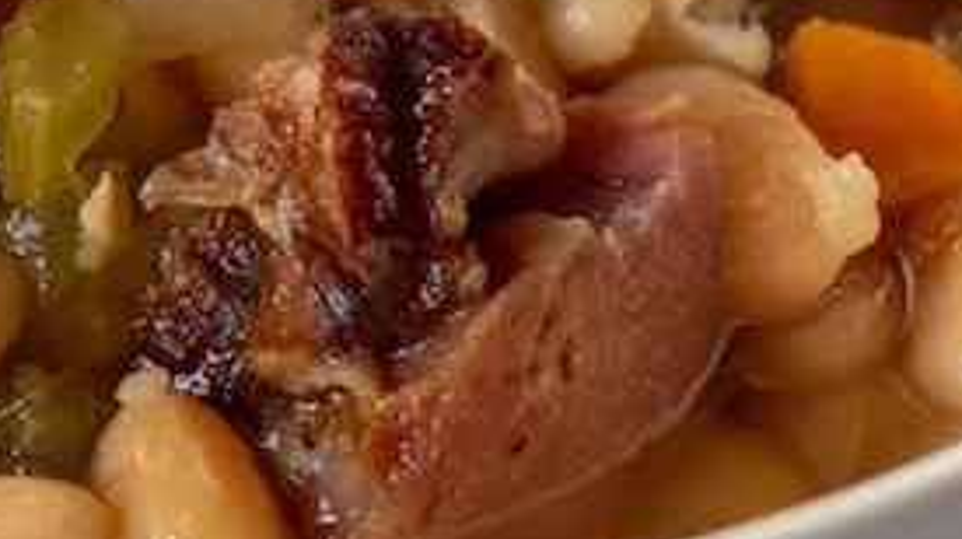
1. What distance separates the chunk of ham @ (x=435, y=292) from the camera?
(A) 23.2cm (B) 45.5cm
B
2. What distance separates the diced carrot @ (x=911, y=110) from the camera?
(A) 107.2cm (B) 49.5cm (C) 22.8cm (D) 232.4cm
B
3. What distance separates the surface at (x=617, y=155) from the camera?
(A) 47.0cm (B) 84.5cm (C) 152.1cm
A
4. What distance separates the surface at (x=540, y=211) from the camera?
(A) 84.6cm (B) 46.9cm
B
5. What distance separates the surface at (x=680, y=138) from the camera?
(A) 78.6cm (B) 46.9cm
B
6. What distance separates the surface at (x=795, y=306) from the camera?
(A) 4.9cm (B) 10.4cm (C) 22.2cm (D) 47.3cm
D
